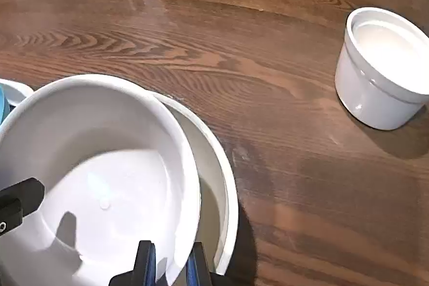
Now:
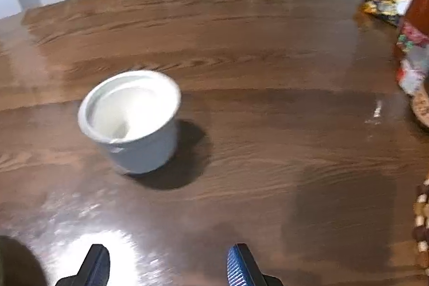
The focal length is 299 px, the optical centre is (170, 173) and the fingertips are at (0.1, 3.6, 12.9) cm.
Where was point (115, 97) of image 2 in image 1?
[366, 29]
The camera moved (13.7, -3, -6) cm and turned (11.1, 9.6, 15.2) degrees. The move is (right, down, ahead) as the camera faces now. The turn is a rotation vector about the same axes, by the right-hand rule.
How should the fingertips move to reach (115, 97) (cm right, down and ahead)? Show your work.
Match in image 1: (366, 29)
Lens distortion: too large to triangulate
Estimated depth ≈ 26.8 cm
Right of the camera ≈ -5.1 cm
Down from the camera ≈ -7.1 cm
Offset = (right, down, depth) − fingertips = (-5.1, -7.1, 26.8) − (0.1, 3.6, 12.9) = (-5.2, -10.7, 13.9) cm
Between the fingers? no
